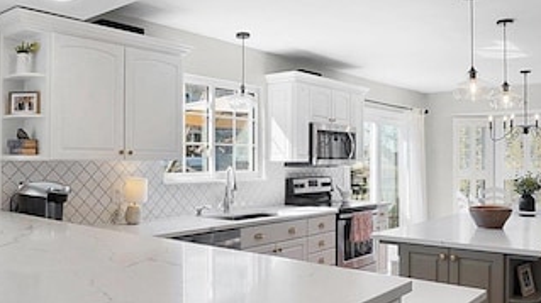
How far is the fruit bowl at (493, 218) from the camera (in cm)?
347.5
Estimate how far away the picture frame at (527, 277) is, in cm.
287.7
